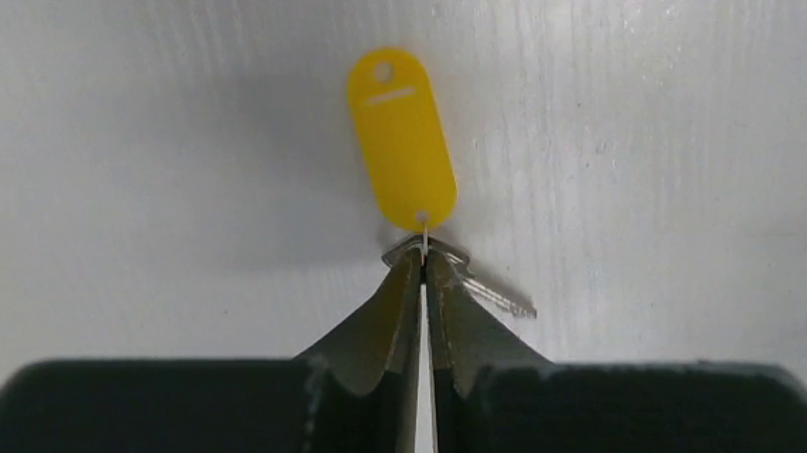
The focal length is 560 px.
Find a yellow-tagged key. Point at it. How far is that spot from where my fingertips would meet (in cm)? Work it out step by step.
Where the fingertips would meet: at (423, 261), depth ≈ 14.9 cm
Yellow-tagged key: at (390, 92), depth ≈ 14.2 cm
Ahead = object depth - fingertip depth = 14.2 - 14.9 = -0.7 cm
Right of the fingertips ≈ -0.8 cm
Down from the fingertips ≈ -4.4 cm
Straight-line distance = √(ahead² + right² + down²) = √((-0.7)² + (-0.8)² + (-4.4)²) = 4.5 cm
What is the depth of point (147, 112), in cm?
14.5
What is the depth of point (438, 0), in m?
0.138
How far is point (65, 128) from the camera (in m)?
0.145
